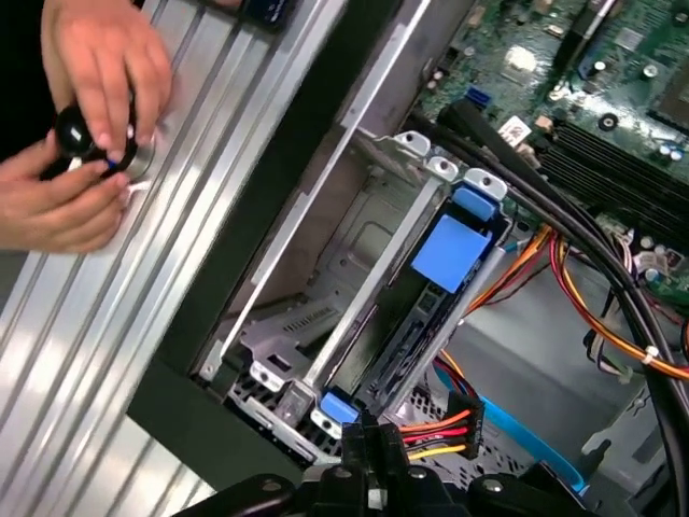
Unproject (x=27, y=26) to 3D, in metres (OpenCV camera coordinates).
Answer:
(-0.303, -0.226, 0.403)

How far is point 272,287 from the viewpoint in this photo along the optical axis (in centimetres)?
26.0

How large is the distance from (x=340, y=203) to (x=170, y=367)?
16.3 cm

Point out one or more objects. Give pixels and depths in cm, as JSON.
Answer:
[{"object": "disk", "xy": [447, 253], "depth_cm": 17.4}]

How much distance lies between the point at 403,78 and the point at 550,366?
0.229m

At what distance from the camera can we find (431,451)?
16.7cm

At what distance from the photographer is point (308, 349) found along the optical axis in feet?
0.781

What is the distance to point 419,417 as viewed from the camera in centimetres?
28.4

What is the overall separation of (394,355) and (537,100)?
216 millimetres

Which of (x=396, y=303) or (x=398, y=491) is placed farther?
(x=396, y=303)

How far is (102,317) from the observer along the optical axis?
1.341ft

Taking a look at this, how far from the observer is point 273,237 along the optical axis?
0.595 feet

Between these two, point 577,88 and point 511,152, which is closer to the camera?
point 511,152

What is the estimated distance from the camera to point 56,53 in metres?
0.332

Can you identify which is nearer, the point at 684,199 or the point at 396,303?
the point at 396,303

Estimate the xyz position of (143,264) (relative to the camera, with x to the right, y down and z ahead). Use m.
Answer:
(-0.189, 0.001, 0.398)

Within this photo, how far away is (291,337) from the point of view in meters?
0.236

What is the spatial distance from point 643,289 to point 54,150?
18.45 inches
